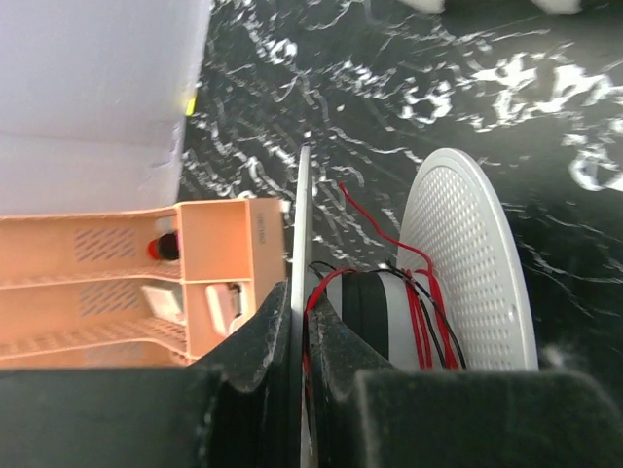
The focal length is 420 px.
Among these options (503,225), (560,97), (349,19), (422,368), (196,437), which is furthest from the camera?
(349,19)

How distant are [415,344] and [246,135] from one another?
1.256ft

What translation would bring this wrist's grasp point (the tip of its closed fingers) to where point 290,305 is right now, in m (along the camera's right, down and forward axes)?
(-0.002, 0.000, -0.034)

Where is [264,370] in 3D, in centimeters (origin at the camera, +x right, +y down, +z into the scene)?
(-0.8, 2.4, 7.3)

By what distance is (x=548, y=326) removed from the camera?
25.8 cm

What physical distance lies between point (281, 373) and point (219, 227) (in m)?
0.406

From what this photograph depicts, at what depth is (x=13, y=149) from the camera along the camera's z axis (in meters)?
0.528

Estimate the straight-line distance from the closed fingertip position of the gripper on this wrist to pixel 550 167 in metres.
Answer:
0.189

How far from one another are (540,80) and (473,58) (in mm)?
49

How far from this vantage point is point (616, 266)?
9.04 inches

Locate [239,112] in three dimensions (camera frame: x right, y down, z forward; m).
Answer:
(-0.086, -0.145, 0.504)

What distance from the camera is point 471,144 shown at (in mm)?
289

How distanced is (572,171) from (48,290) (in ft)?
2.034

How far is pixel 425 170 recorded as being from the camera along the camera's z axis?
0.660 feet

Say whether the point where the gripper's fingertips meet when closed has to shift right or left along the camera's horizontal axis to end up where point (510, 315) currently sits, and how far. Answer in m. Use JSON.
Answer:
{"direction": "right", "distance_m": 0.063}

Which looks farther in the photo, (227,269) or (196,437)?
(227,269)

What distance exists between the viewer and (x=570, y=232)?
246 mm

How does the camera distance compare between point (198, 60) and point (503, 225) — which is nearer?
point (503, 225)

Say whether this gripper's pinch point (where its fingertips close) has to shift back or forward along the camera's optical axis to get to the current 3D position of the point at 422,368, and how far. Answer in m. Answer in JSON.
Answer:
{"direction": "forward", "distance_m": 0.019}

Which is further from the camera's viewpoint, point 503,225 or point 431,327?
point 431,327

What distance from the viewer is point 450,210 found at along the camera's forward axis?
175 millimetres

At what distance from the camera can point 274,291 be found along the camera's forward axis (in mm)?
131

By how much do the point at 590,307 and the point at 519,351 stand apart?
6.16 inches

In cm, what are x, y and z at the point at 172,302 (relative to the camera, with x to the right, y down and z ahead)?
(-19.0, 9.4, 57.2)

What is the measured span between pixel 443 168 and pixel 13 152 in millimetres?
566

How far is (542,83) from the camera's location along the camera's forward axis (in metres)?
0.252

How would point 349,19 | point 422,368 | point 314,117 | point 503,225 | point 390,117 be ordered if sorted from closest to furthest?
point 503,225
point 422,368
point 390,117
point 349,19
point 314,117
